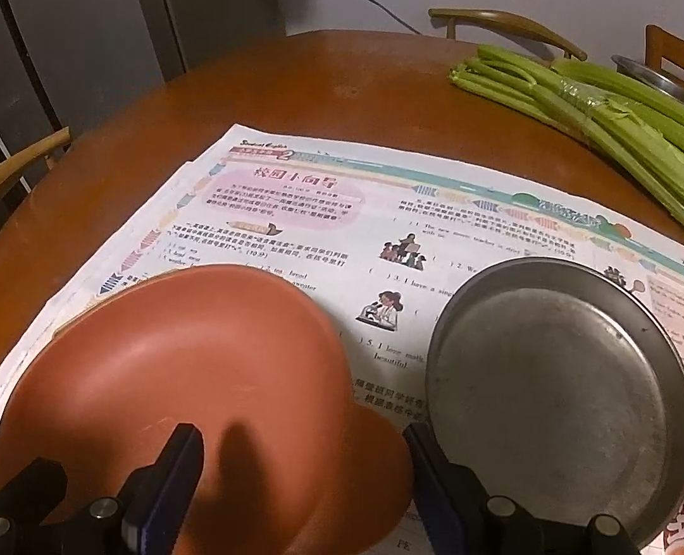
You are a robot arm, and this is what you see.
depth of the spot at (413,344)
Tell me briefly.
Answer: Measured from the camera, the spot at (413,344) is 16.8 centimeters away.
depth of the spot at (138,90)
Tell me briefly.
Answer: Measured from the camera, the spot at (138,90) is 74.8 centimeters away.
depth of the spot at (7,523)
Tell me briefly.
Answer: Measured from the camera, the spot at (7,523) is 4.7 centimeters away.
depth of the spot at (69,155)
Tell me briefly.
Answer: Measured from the camera, the spot at (69,155) is 34.2 centimeters away.
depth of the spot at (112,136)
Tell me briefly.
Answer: Measured from the camera, the spot at (112,136) is 35.5 centimeters away.
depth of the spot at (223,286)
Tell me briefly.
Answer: Measured from the camera, the spot at (223,286) is 15.7 centimeters away.
